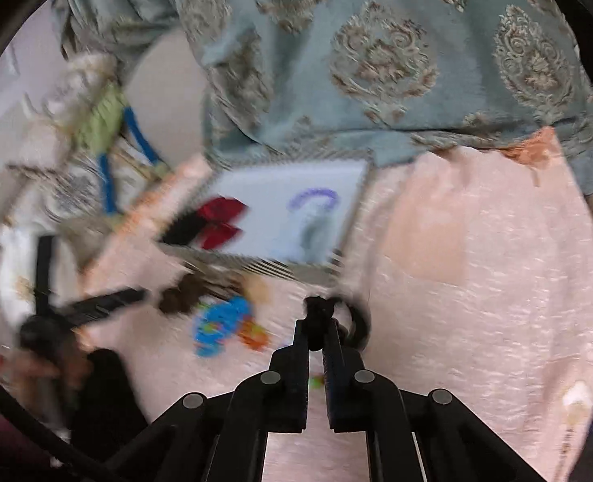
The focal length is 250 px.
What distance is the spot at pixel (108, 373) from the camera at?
About 24.3 centimetres.
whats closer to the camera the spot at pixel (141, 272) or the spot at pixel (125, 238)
The spot at pixel (141, 272).
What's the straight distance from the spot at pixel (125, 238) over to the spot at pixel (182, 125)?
About 40.2 centimetres.
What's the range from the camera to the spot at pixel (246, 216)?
About 39.0 centimetres.
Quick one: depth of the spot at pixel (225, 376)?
About 21.0 centimetres.
